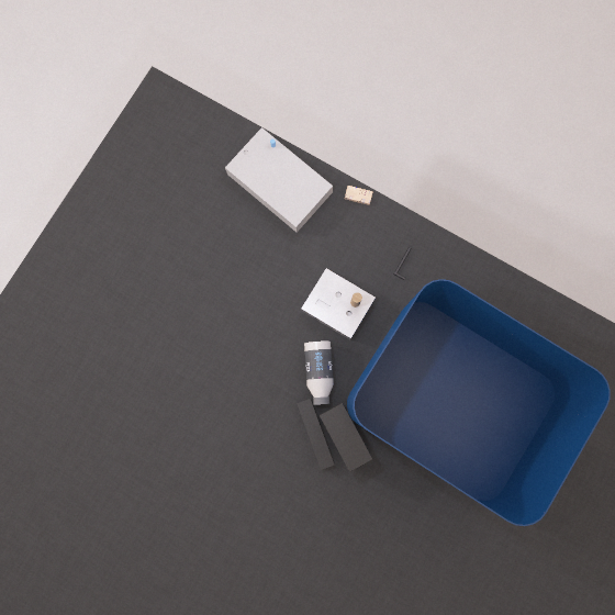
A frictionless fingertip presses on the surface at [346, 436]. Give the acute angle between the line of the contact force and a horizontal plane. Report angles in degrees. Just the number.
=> 90
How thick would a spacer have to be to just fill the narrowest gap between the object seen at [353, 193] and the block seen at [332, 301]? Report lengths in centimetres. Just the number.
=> 15.1
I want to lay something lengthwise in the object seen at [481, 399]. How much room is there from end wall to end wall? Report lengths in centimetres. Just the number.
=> 32.9
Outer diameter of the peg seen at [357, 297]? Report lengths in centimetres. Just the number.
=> 1.8
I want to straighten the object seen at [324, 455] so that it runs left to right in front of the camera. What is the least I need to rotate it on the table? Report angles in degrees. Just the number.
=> 70
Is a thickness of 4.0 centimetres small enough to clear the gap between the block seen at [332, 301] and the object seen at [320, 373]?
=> no
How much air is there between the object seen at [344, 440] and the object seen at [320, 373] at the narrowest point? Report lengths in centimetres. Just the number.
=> 0.9
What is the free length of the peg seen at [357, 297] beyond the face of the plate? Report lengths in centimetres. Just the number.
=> 6.0
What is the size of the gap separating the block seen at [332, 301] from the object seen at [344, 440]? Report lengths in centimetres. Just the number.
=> 12.1
